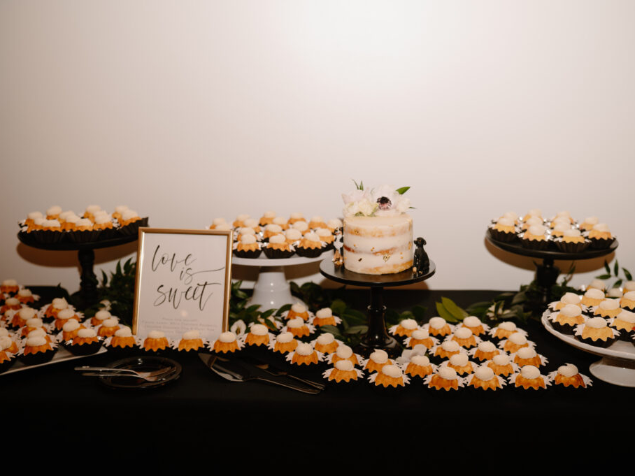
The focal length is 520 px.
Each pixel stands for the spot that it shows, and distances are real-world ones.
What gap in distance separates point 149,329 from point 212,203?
662 millimetres

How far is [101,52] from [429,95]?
1.11 meters

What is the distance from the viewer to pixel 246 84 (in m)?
1.76

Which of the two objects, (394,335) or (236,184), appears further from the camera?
(236,184)

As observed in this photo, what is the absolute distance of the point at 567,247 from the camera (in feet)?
4.51

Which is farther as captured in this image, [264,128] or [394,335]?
[264,128]

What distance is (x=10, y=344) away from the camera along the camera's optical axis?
1.16 metres

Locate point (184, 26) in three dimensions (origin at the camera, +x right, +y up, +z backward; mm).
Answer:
(-439, 701, -1728)

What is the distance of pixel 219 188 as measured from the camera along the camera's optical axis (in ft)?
6.06

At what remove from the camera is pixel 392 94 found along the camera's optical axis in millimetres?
1718

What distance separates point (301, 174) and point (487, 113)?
0.65 meters

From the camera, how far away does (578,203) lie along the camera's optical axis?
1.76 m

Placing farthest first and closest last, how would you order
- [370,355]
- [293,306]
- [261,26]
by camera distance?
1. [261,26]
2. [293,306]
3. [370,355]

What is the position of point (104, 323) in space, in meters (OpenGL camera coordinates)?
(-0.53, -0.21, -1.30)

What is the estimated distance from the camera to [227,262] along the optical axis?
1.30 metres

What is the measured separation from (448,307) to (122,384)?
86cm

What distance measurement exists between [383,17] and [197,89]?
657 millimetres

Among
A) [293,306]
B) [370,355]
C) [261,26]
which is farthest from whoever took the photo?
[261,26]

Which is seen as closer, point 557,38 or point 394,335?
point 394,335

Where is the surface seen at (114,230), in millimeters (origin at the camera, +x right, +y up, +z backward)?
(-582, 22, -1495)

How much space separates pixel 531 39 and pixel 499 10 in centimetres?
14

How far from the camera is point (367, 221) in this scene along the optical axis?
1.17 metres

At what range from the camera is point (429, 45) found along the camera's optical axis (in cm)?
167
